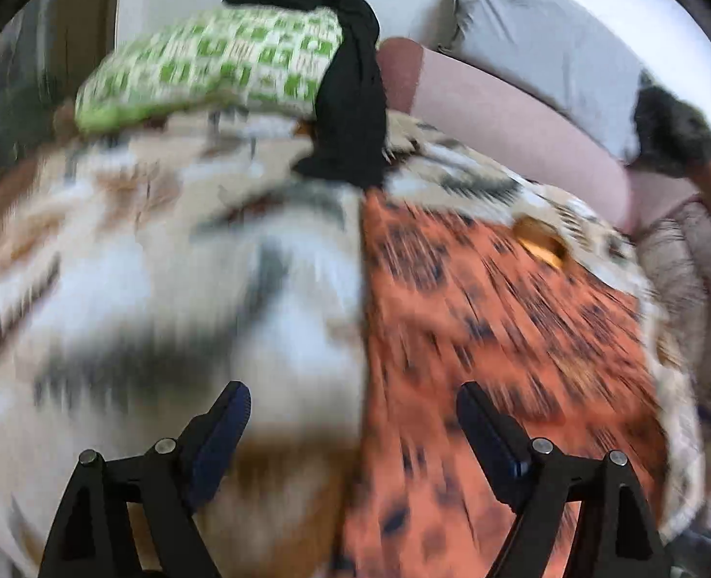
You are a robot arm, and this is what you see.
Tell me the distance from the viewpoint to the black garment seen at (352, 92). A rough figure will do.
14 inches
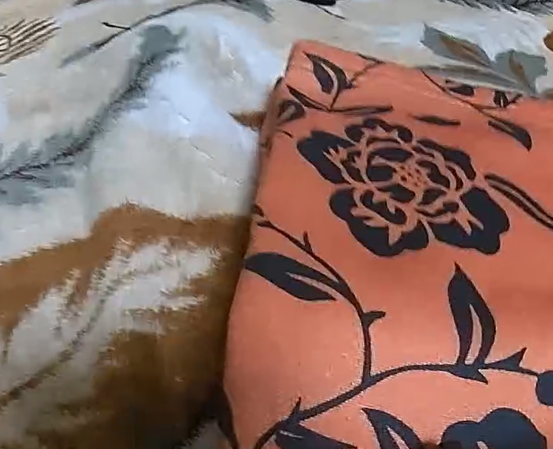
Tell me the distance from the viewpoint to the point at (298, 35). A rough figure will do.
12 inches
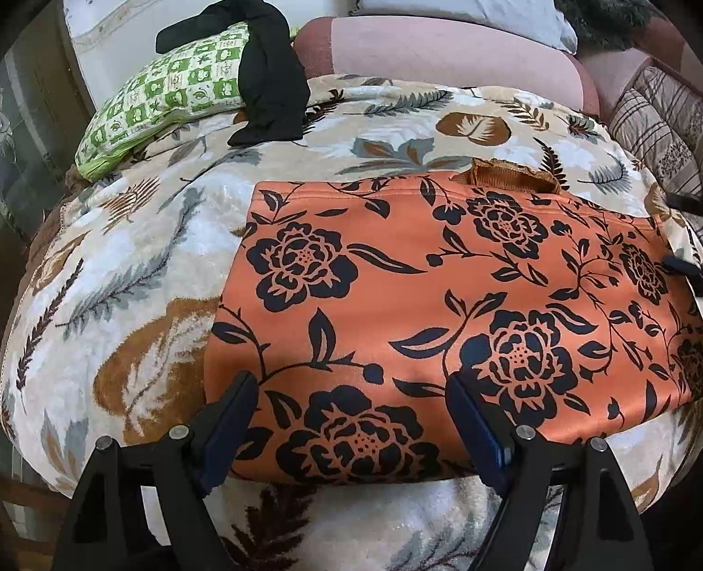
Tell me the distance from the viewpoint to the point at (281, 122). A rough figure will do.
15 inches
